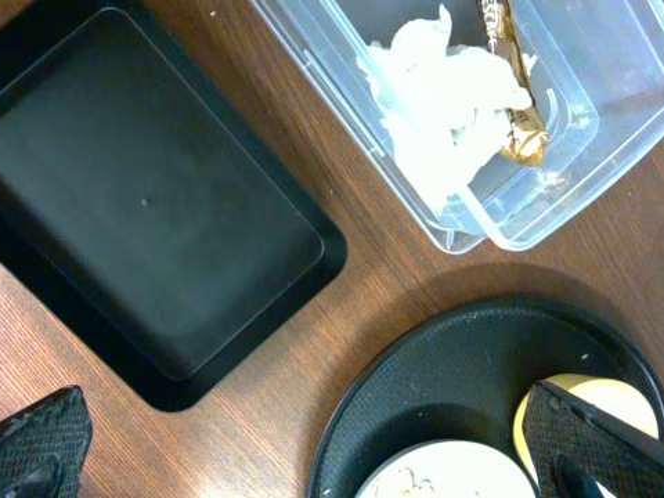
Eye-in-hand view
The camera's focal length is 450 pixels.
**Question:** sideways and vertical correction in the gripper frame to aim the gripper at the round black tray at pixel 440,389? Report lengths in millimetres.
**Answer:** 115 to the right / 213 down

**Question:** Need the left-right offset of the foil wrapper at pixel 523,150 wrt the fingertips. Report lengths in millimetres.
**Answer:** 174 to the right

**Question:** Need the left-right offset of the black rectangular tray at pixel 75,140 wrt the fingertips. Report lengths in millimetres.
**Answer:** 176 to the left

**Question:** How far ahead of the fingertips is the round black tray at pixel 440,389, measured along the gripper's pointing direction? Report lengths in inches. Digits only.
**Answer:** 9.1

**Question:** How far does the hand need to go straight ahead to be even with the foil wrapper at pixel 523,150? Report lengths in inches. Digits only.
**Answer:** 11.6

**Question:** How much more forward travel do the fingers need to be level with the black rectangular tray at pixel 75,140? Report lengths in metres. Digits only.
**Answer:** 0.264

